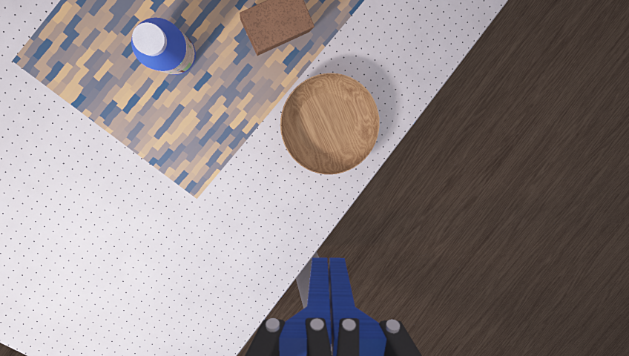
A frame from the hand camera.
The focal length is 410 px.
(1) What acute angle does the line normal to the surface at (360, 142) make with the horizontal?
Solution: 49°
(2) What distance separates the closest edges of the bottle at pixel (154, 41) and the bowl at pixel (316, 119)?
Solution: 13.0 cm
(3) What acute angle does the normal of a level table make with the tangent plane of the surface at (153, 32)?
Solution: 90°
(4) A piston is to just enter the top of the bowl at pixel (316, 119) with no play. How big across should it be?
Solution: 13.6 cm
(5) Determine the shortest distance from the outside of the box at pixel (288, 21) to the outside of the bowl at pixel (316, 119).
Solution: 5.5 cm
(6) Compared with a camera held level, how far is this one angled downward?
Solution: 75°
